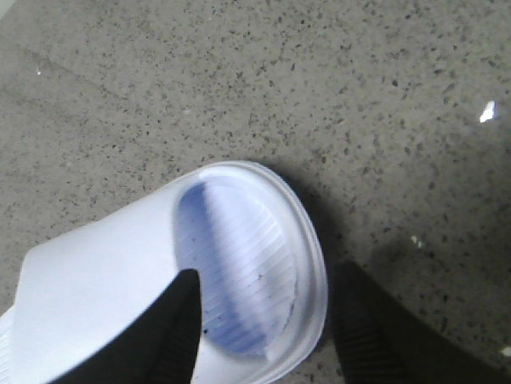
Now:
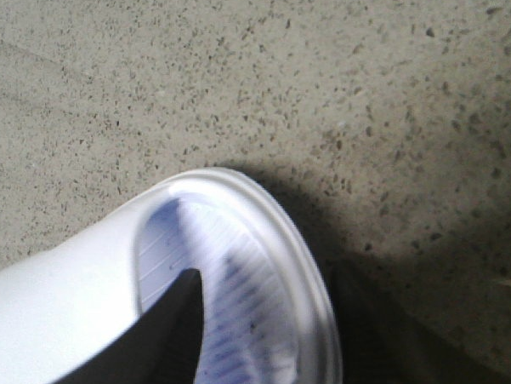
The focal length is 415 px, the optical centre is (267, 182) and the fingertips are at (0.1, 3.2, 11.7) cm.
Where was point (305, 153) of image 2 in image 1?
[298, 165]
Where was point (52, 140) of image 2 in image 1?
[87, 144]
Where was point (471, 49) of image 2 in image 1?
[422, 97]
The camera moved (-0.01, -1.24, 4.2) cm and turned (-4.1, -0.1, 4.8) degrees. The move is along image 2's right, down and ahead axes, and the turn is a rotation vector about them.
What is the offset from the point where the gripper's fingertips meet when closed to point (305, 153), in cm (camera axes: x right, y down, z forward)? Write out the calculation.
Same point in image 1: (298, 165)
Lens distortion: small
Corrected for the turn = (298, 165) rotated by (4.1, 0.1, -4.8) degrees = (296, 133)
Shift in y = 133 - 153 = -20 px
Pixels from centre = 133 - 182 = -49 px
Depth = (focal length * move down - pixels from centre * move ahead) / shift = (415 * (-1.24) - (-49) * 4.2) / (-20) = (-514.6 - (-205.8)) / (-20) = -308.8 / (-20) = 15.4 cm
Right of the camera = (x - centre x) * depth / focal length = (305 - 267) * 15.4 / 415 = 1.4 cm
Down from the camera = (y - centre y) * depth / focal length = (153 - 182) * 15.4 / 415 = -1.1 cm
Offset = (right, down, depth) - fingertips = (1.4, -1.1, 15.4) - (0.1, 3.2, 11.7) = (1.3, -4.3, 3.7) cm
Between the fingers? no
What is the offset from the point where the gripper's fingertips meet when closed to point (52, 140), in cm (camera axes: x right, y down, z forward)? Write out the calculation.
Same point in image 1: (87, 144)
Lens distortion: small
Corrected for the turn = (87, 144) rotated by (4.1, 0.1, -4.8) degrees = (83, 129)
Shift in x = 83 - 52 = 31 px
Pixels from centre = 83 - 267 = -184 px
Depth = (focal length * move right - pixels from centre * move ahead) / shift = (415 * (-0.01) - (-184) * 4.2) / 31 = (-4.15 - (-772.8)) / 31 = 768.65 / 31 = 24.8 cm
Right of the camera = (x - centre x) * depth / focal length = (52 - 267) * 24.8 / 415 = -12.8 cm
Down from the camera = (y - centre y) * depth / focal length = (140 - 182) * 24.8 / 415 = -2.5 cm
Offset = (right, down, depth) - fingertips = (-12.8, -2.5, 24.8) - (0.1, 3.2, 11.7) = (-12.9, -5.7, 13.1) cm
Between the fingers? no
